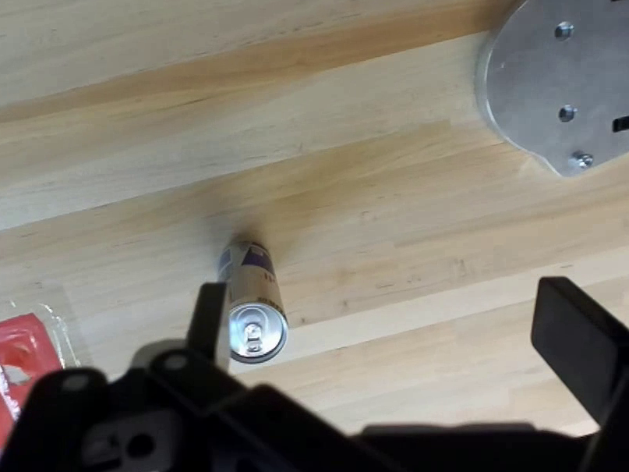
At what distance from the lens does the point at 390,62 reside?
48.3 cm

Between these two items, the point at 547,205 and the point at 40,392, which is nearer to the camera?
the point at 40,392

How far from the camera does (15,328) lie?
1.649 ft

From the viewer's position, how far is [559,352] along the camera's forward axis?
15.5cm

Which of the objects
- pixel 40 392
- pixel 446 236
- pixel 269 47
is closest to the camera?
pixel 40 392

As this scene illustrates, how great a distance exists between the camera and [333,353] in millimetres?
572

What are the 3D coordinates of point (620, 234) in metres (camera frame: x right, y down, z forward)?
(0.293, -0.001, 0.574)

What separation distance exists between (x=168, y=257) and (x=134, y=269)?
33 millimetres

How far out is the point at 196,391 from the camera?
0.106m

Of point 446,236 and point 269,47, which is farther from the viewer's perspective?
point 446,236

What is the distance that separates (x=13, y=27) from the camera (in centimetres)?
42.1

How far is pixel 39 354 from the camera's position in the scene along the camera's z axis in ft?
1.687

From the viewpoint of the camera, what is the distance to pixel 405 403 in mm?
604

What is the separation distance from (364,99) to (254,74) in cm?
9.6

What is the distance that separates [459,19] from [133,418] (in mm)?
453

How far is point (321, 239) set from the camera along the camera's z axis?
0.529 metres

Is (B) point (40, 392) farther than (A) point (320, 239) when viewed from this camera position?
No

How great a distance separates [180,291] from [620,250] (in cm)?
42.6

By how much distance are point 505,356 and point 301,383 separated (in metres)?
0.211

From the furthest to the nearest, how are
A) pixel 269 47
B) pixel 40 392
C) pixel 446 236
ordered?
pixel 446 236
pixel 269 47
pixel 40 392

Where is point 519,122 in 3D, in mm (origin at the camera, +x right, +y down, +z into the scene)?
(176, -98, 511)

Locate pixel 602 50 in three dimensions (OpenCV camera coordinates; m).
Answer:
(0.241, -0.156, 0.504)

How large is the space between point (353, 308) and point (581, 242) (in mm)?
227
